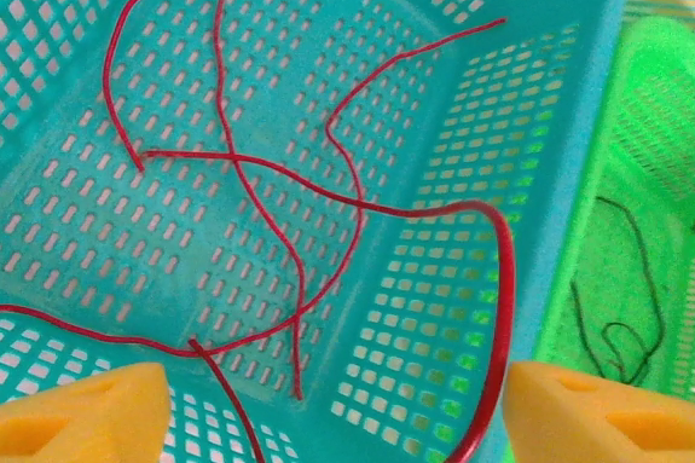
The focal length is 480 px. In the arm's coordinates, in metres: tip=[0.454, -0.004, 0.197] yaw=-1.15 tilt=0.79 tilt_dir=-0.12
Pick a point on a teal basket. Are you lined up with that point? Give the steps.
Teal basket: pixel (520, 98)
Spot straight below the gripper: (179, 338)
Offset right in the picture: about 0.173 m
Offset up in the picture: about 0.134 m
Picture right, in the arm's axes = (cos(yaw), sin(yaw)) = (cos(-1.15), sin(-1.15)) = (0.408, -0.913)
Picture up, in the arm's axes = (-sin(yaw), cos(yaw)) = (0.913, 0.408)
Move = offset right * picture right + offset up * picture up = 0.173 * (0.408, -0.913) + 0.134 * (0.913, 0.408) = (0.193, -0.103) m
New position = tip + move = (0.454, -0.004) + (0.193, -0.103) = (0.647, -0.107) m
Distance to move = sqrt(0.193^2 + (-0.103)^2) = 0.219 m
Lined up (within 0.02 m)? 0.219 >= 0.02, so no
